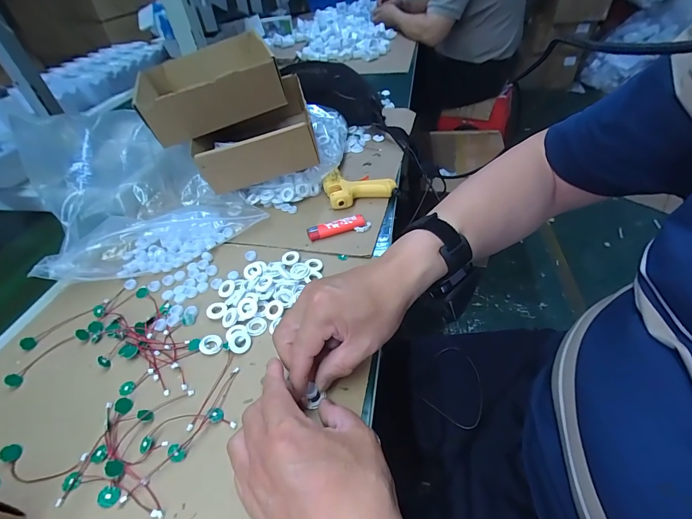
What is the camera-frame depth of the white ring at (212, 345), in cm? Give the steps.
Edges: (198, 345), (222, 345)
Real size parallel to the image plane ≈ 2.5 cm
Size in pixels = 222 - 198 = 24 px
Focal length ≈ 340 px
Depth = focal length × real size / size in pixels = 340 × 2.5 / 24 = 35.4 cm
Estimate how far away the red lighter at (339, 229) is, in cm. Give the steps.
Edges: (308, 235), (365, 219)
Real size parallel to the image plane ≈ 8.3 cm
Size in pixels = √((365 - 308)² + (235 - 219)²) = 59 px
Depth = focal length × real size / size in pixels = 340 × 8.3 / 59 = 47.8 cm
